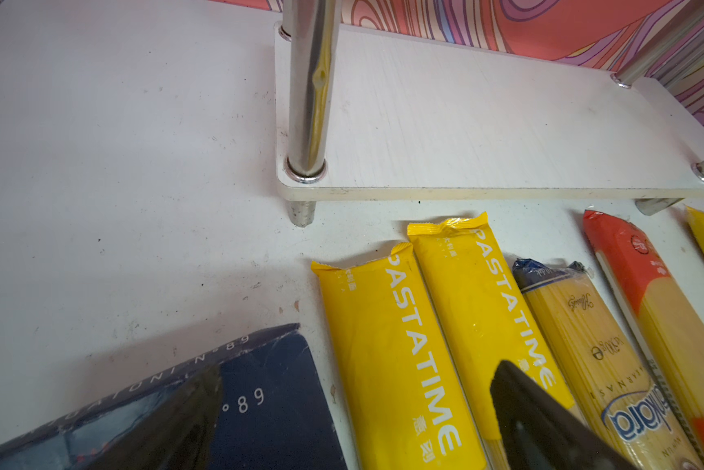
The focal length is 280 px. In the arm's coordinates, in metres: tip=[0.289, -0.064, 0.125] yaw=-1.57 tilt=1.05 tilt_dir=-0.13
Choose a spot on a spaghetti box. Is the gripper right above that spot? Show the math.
Spaghetti box: pixel (275, 431)
Going straight down, the gripper lands at: (328, 393)
Error right in the image ≈ -0.024 m
Error up in the image ≈ -0.014 m
Image right, in the arm's axes = (cos(yaw), sin(yaw)) = (cos(-1.57), sin(-1.57)) = (0.001, -1.000)
Image up, in the arm's axes = (-sin(yaw), cos(yaw)) = (1.000, 0.001)
Move = error right × image right + error up × image up = -0.024 × (0.001, -1.000) + (-0.014) × (1.000, 0.001) = (-0.014, 0.024) m
New position = tip + move = (0.289, -0.064) + (-0.014, 0.024) = (0.275, -0.040) m
Distance to move = √((-0.014)² + 0.024²) = 0.028 m
Lined up (within 0.02 m)? 0.028 ≥ 0.02, so no
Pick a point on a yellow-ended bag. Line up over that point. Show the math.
Yellow-ended bag: pixel (413, 425)
Going straight down, the gripper lands at: (328, 393)
Error right in the image ≈ 0.060 m
Error up in the image ≈ -0.014 m
Image right, in the arm's axes = (cos(yaw), sin(yaw)) = (cos(-1.57), sin(-1.57)) = (0.001, -1.000)
Image up, in the arm's axes = (-sin(yaw), cos(yaw)) = (1.000, 0.001)
Move = error right × image right + error up × image up = 0.060 × (0.001, -1.000) + (-0.014) × (1.000, 0.001) = (-0.014, -0.060) m
New position = tip + move = (0.289, -0.064) + (-0.014, -0.060) = (0.275, -0.124) m
Distance to move = √((-0.014)² + (-0.060)²) = 0.062 m
Lined up before the move (within 0.02 m)? 0.062 ≥ 0.02, so no
